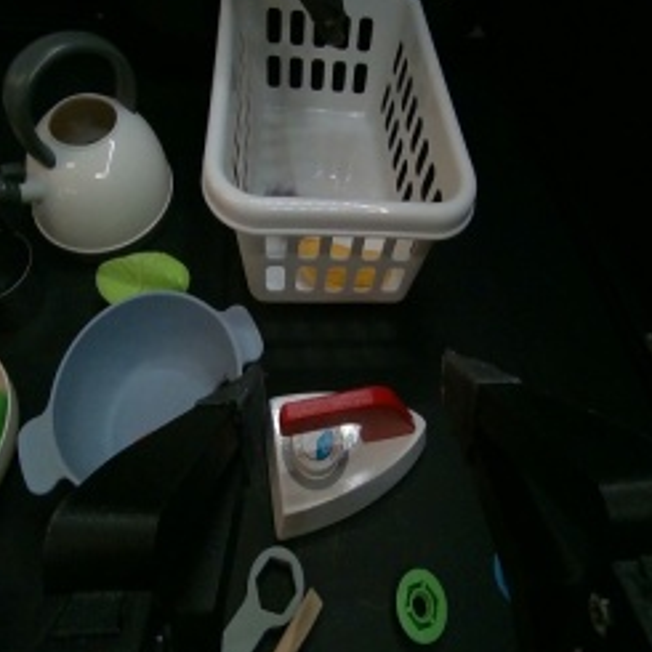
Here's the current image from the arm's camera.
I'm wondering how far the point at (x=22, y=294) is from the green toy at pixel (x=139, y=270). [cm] 8.4 centimetres
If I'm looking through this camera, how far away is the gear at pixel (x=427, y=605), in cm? 26.5 centimetres
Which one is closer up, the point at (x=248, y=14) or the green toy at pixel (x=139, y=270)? The green toy at pixel (x=139, y=270)
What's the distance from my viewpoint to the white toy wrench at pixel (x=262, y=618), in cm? 25.0 centimetres
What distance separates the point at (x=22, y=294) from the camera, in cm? 31.9 centimetres
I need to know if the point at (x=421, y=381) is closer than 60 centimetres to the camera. Yes
